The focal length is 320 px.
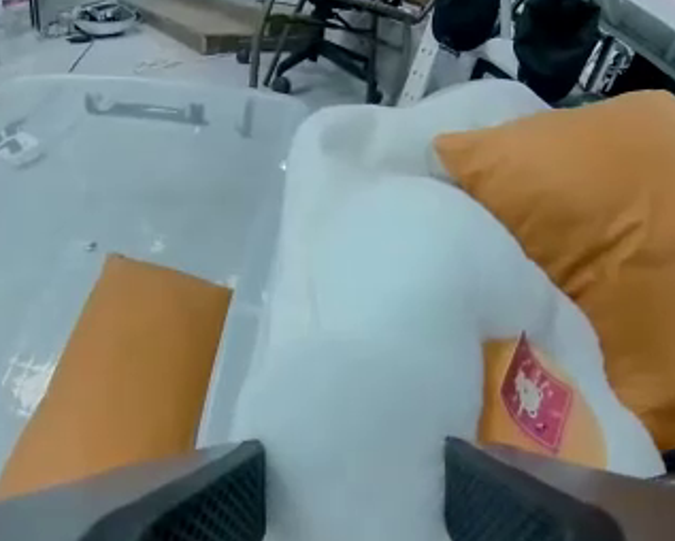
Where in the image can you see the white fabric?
(360, 354)

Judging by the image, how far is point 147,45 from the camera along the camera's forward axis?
1300 millimetres

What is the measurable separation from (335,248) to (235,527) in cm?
12.9

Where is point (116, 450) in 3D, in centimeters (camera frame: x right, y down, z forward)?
(-21.8, 17.3, 25.5)

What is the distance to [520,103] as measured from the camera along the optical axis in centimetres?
32.7

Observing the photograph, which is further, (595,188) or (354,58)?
(354,58)

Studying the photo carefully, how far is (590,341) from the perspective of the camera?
0.21 metres

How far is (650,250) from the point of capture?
0.19 m

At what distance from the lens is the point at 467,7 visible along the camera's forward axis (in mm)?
503

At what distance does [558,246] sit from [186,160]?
0.47m

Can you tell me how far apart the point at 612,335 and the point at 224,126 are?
1.560ft

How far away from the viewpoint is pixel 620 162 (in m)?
0.21

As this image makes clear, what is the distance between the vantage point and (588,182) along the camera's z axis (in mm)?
218

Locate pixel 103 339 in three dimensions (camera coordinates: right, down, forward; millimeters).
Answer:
(-266, 76, 317)

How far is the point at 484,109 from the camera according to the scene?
1.023 ft

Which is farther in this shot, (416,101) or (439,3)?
(416,101)

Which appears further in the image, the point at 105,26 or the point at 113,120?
the point at 105,26

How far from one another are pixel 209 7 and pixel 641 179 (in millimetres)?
2321
